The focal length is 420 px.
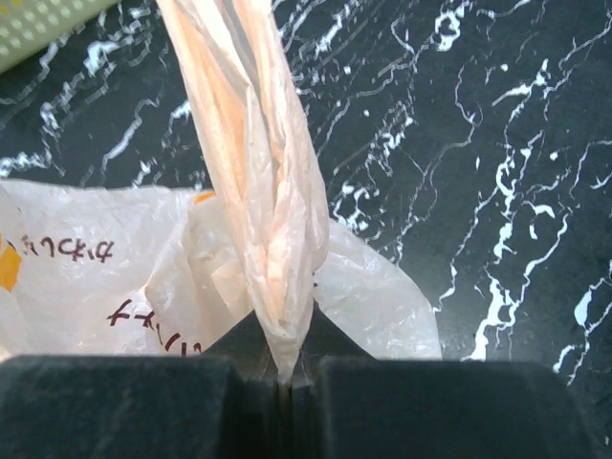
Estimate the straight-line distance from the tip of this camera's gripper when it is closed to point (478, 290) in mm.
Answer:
217

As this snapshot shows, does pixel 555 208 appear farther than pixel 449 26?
No

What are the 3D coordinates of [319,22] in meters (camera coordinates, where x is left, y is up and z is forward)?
(-0.013, 0.201, 0.404)

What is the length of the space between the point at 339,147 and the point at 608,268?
0.22 m

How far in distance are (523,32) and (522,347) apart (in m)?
0.28

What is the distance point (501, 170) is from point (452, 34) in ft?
0.46

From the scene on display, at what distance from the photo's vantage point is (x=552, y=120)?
0.35 metres

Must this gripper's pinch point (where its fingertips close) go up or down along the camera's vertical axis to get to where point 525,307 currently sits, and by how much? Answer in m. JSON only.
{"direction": "down", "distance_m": 0.037}

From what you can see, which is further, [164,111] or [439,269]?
[164,111]

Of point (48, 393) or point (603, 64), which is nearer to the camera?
point (48, 393)

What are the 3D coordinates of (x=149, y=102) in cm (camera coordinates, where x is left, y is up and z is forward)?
(15.3, 12.3, 39.8)

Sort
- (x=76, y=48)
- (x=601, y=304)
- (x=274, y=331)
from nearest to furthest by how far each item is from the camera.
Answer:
(x=274, y=331) → (x=601, y=304) → (x=76, y=48)

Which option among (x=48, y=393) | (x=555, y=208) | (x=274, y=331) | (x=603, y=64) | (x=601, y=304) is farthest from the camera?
(x=603, y=64)

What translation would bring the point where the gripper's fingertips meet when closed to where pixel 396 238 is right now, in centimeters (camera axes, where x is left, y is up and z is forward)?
(-7.9, 1.3, 18.5)

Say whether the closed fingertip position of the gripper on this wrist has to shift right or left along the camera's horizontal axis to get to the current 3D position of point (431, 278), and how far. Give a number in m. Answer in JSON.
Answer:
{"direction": "right", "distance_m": 0.103}

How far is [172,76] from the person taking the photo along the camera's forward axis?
40.5 centimetres

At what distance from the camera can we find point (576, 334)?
0.983ft

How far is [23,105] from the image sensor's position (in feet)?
1.36

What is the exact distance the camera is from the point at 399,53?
38.4 centimetres

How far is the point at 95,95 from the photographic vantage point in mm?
409

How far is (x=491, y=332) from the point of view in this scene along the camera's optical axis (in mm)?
306

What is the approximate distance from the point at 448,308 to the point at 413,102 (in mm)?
179

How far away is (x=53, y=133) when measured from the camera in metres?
0.40

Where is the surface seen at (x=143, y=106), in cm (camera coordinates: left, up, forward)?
(15.8, 12.0, 39.8)

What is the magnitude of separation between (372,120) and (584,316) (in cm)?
22.3

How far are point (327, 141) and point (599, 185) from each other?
0.22m

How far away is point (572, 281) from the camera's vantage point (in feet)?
1.02
